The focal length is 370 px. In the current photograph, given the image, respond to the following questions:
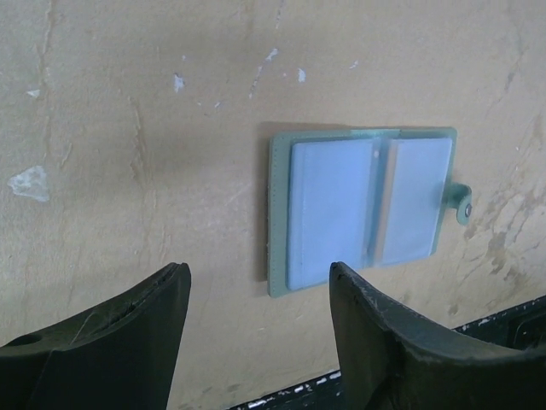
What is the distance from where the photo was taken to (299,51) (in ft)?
0.683

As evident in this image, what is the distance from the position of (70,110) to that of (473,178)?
295mm

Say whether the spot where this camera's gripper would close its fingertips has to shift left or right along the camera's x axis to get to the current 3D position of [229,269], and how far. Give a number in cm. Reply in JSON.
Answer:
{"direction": "left", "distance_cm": 2.1}

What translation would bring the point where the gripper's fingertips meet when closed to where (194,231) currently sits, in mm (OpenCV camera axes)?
(-40, -11, 65)

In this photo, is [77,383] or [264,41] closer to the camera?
[77,383]

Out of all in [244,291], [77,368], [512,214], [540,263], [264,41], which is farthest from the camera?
[540,263]

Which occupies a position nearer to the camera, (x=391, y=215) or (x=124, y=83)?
(x=124, y=83)

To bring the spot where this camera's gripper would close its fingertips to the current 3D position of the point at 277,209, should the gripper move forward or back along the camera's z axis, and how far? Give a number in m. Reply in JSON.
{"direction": "forward", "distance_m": 0.070}

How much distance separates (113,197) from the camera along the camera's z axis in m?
0.190

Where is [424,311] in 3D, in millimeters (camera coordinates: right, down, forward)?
(138, 96, 329)

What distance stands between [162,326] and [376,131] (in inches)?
7.42

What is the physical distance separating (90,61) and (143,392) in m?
0.145

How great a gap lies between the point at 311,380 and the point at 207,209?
0.174 metres

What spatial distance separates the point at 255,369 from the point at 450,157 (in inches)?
8.31

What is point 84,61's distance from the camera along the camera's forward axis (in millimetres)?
167

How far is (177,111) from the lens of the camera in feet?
0.624

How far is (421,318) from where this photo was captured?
3.46 inches

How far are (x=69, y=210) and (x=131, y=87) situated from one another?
0.224 ft

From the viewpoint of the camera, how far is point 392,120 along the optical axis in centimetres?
25.0

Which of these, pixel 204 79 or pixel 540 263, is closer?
pixel 204 79

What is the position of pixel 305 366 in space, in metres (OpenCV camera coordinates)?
(0.026, 0.127, 0.286)

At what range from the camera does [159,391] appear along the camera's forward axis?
10.9 cm

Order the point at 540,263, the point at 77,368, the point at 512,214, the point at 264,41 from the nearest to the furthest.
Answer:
the point at 77,368, the point at 264,41, the point at 512,214, the point at 540,263

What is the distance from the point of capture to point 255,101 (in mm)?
206

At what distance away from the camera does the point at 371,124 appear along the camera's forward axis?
0.801 ft

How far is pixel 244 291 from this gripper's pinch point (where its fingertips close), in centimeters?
9.9

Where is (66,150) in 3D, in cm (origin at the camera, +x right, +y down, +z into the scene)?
(-9.8, -2.6, 17.4)
